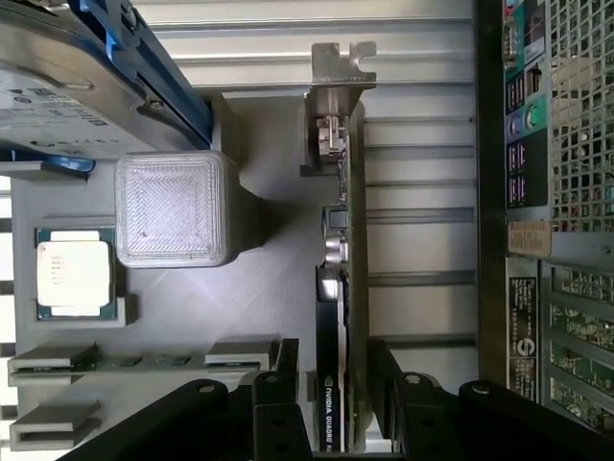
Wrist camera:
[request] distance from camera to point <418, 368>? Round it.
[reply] approximately 24cm
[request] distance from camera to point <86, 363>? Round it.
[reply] approximately 22cm
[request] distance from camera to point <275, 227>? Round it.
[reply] approximately 23cm
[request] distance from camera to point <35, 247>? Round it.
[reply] approximately 22cm
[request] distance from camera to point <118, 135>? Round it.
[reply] approximately 17cm
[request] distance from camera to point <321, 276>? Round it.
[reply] approximately 16cm
